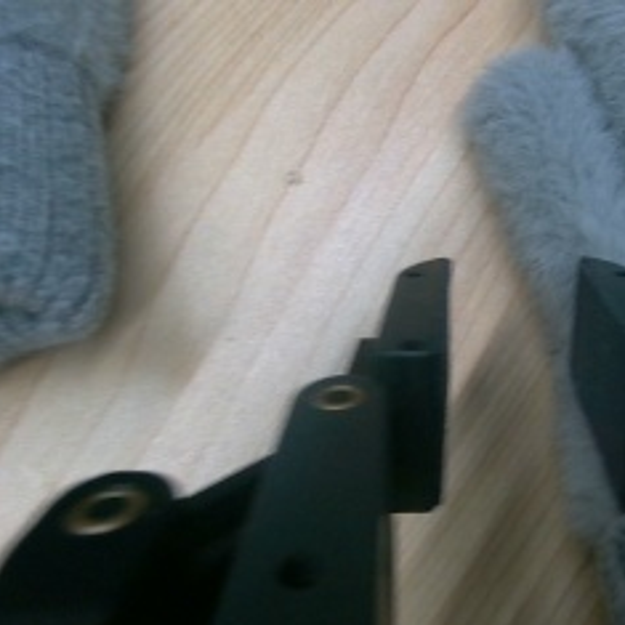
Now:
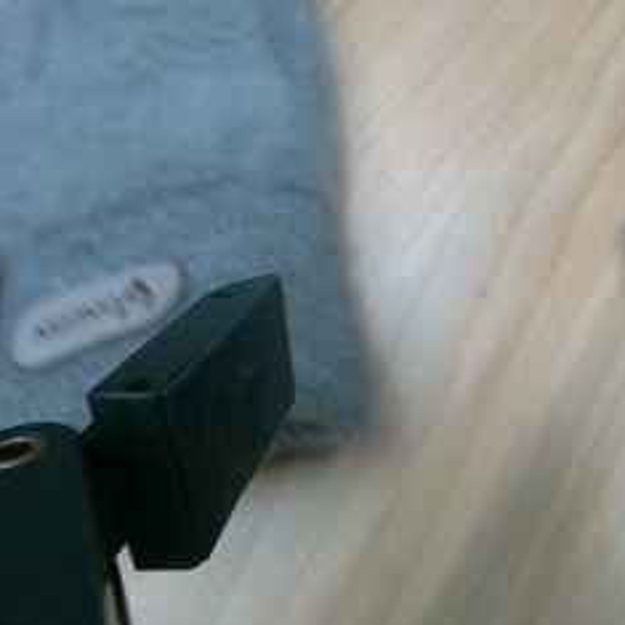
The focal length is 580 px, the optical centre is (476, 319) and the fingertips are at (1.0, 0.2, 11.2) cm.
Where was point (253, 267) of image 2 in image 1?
out of view
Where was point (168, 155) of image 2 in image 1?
out of view
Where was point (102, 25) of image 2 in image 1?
out of view
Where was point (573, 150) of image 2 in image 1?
[411, 23]
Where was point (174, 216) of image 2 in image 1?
out of view
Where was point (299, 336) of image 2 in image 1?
out of view
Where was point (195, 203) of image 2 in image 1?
out of view
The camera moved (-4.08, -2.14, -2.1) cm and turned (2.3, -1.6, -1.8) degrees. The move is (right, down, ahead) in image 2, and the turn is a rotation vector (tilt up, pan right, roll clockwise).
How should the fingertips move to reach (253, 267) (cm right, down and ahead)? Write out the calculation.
Same point in image 1: out of view, so can't triangulate
Depth by eye ≈ 12.1 cm
Right of the camera = (x − centre x) × depth / focal length = (253 − 476) × 12.1 / 580 = -4.7 cm
Down from the camera = (y − centre y) × depth / focal length = (267 − 319) × 12.1 / 580 = -1.1 cm
From the fingertips = (right, down, depth) − fingertips = (-4.7, -1.1, 12.1) − (1.0, 0.2, 11.2) = (-5.7, -1.3, 0.9) cm
Between the fingers? no
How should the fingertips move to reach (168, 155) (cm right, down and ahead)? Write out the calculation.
Same point in image 1: out of view, so can't triangulate
Depth by eye ≈ 13.9 cm
Right of the camera = (x − centre x) × depth / focal length = (168 − 476) × 13.9 / 580 = -7.4 cm
Down from the camera = (y − centre y) × depth / focal length = (155 − 319) × 13.9 / 580 = -3.9 cm
From the fingertips = (right, down, depth) − fingertips = (-7.4, -3.9, 13.9) − (1.0, 0.2, 11.2) = (-8.4, -4.1, 2.7) cm
Between the fingers? no
